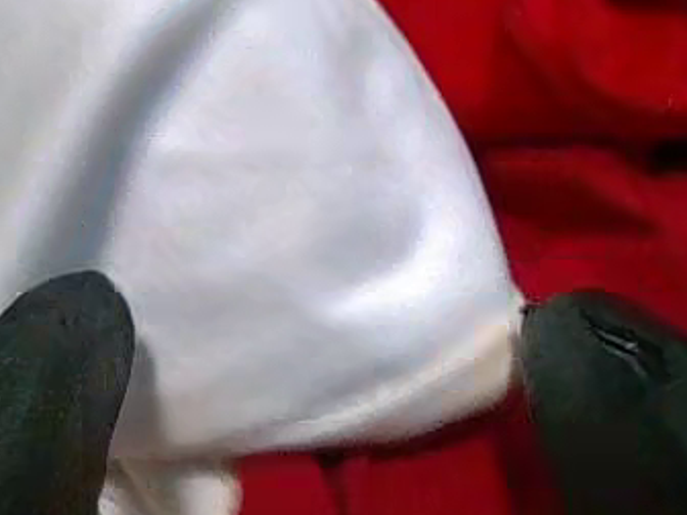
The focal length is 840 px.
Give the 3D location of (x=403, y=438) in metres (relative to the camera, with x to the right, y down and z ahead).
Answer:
(0.009, 0.028, 0.127)

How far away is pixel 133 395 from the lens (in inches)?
4.75

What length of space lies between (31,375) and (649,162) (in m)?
0.136

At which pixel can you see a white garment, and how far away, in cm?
(203, 180), 11.3 cm

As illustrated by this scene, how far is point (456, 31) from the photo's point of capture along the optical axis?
0.633 feet

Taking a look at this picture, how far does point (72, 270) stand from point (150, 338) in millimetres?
15

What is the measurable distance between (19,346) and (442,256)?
0.205ft

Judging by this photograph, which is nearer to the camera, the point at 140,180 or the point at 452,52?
the point at 140,180

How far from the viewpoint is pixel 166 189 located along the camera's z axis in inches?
4.42

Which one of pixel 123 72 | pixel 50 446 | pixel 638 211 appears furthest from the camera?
pixel 638 211

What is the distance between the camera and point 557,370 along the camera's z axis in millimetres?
94

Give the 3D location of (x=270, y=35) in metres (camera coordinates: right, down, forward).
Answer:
(-0.010, -0.031, 0.114)

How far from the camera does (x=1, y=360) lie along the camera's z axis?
0.078 m

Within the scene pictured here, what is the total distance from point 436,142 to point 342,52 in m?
0.020

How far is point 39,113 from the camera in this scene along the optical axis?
4.22 inches

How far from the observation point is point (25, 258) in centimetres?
10.8

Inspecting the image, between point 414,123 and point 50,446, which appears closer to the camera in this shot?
point 50,446

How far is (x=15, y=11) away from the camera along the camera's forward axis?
112 millimetres
